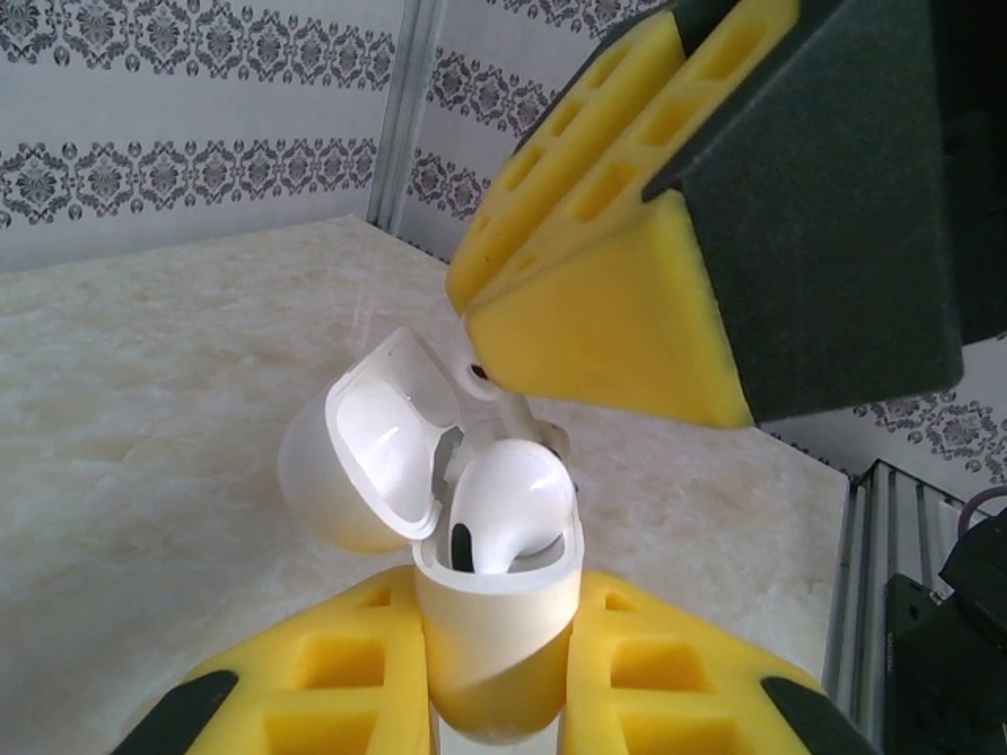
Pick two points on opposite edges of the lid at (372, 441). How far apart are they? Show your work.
Actual size ≈ 2.0 cm
Endpoints: (329, 390), (436, 518)
Size in the image = √((436 − 329)² + (518 − 390)²) = 167 px
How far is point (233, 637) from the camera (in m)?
0.320
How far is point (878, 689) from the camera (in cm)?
41.1
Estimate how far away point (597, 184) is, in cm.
8.7
